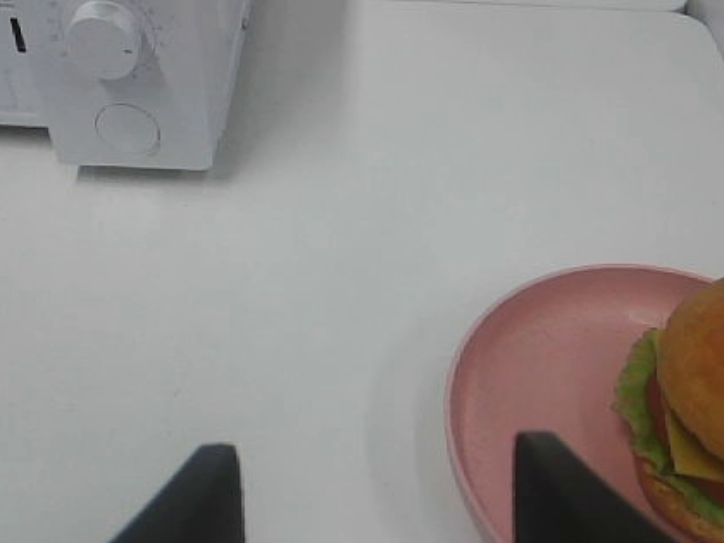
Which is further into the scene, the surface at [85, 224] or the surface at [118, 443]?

the surface at [85, 224]

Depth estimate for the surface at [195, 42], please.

approximately 17.9 inches

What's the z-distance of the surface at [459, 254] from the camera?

approximately 19.6 inches

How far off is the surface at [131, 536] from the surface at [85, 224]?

approximately 17.3 inches

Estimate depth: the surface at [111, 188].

approximately 20.7 inches

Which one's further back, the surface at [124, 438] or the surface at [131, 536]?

the surface at [124, 438]

